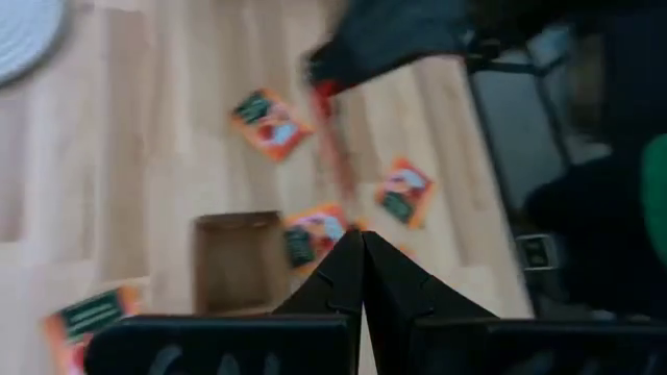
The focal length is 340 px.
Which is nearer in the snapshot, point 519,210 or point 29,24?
point 29,24

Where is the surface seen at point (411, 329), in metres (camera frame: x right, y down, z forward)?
(0.013, 0.025, 0.060)

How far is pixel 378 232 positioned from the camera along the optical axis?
1.317 feet

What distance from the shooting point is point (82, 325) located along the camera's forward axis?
27.4 centimetres

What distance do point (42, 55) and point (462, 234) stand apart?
19.79 inches

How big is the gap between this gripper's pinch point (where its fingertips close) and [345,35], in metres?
0.091

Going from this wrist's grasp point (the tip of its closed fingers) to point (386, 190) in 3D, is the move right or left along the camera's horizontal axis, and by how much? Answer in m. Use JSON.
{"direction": "right", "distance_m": 0.052}

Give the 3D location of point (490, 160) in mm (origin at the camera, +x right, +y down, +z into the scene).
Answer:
(229, -44, 500)

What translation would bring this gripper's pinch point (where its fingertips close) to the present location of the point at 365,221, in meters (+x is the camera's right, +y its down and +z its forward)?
(0.025, 0.017, 0.289)

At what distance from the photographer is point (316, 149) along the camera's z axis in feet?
1.319

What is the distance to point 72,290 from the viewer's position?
28.2cm

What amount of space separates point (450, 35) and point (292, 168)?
0.279 m

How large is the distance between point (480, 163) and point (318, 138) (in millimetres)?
249

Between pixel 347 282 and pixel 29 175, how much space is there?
35.4cm

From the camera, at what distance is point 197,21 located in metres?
0.393

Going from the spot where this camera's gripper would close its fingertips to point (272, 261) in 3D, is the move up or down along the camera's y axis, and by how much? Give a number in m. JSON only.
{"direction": "down", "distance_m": 0.052}

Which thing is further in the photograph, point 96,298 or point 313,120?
point 313,120

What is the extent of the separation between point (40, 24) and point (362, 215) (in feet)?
1.240

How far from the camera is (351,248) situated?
0.296 feet

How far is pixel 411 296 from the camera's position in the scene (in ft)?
0.214

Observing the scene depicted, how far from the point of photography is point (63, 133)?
0.312 meters

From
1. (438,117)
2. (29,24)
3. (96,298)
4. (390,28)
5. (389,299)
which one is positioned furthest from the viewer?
(438,117)

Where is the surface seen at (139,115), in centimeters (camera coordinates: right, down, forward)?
(-20.0, -7.7, 34.1)

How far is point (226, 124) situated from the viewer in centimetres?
37.1

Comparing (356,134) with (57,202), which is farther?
(356,134)

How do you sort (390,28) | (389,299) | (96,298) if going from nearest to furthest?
(389,299) → (390,28) → (96,298)

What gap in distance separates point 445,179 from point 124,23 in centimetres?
42.5
